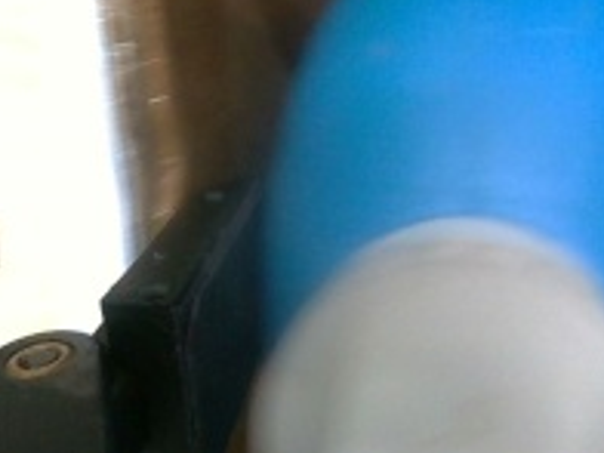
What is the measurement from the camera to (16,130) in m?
0.310

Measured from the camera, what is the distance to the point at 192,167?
0.091 m

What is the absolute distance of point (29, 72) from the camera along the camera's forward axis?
11.72 inches

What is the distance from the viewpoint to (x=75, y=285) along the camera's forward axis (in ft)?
1.082

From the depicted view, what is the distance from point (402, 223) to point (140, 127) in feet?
0.147

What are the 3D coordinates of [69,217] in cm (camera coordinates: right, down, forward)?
(-10.2, -0.5, 31.7)

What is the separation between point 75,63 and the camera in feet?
0.944

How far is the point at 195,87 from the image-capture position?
0.355ft

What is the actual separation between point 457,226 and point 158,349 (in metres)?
0.033

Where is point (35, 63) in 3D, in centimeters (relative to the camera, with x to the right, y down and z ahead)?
(-11.1, -6.9, 29.5)

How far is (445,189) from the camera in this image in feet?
0.231

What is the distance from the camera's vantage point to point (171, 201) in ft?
0.287

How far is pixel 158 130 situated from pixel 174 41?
0.045ft

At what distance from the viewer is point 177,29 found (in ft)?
0.335

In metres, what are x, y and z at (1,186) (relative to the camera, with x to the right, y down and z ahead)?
(-0.134, -0.019, 0.323)
